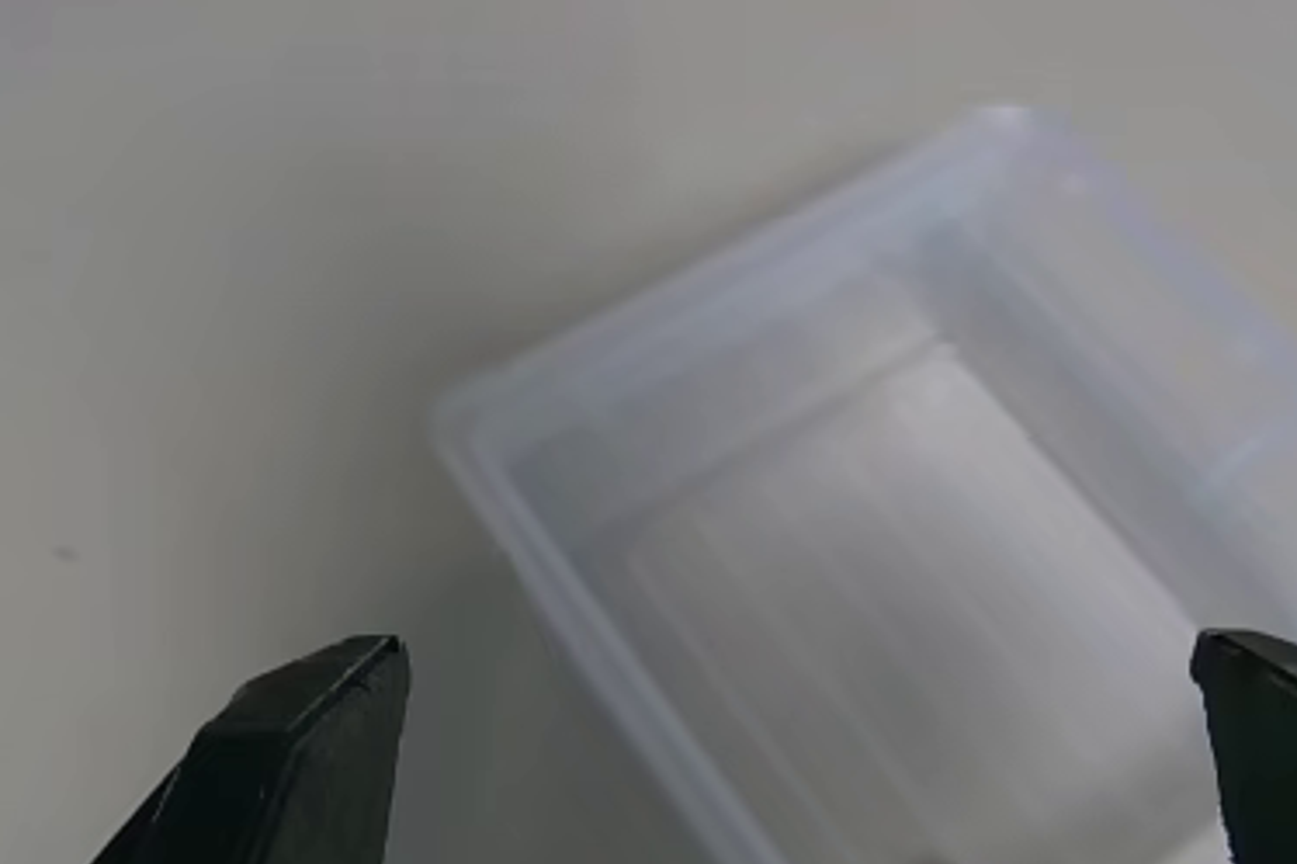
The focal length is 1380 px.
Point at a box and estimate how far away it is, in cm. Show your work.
Location: (997, 518)
Opposite edges: (761, 232), (1196, 842)
Apparent span = √((1196 − 761)² + (842 − 232)²) = 749 px
Actual span ≈ 12.7 cm
Distance = focal length × actual span / apparent span = 1380 × 12.7 / 749 = 23.4 cm
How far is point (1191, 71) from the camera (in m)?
0.273
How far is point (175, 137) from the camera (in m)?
0.257
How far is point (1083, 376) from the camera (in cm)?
22.4
